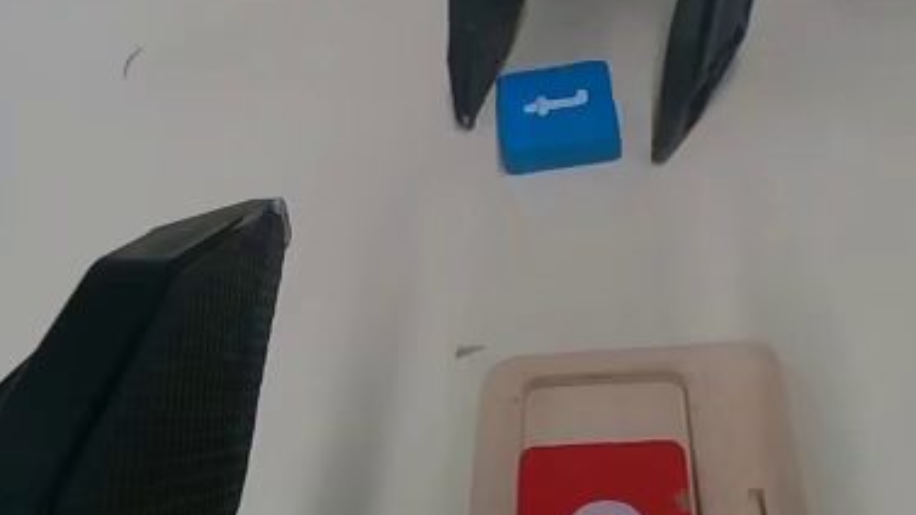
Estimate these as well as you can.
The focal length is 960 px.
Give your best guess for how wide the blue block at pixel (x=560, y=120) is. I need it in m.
0.031 metres
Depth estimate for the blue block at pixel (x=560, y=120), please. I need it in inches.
9.9 inches
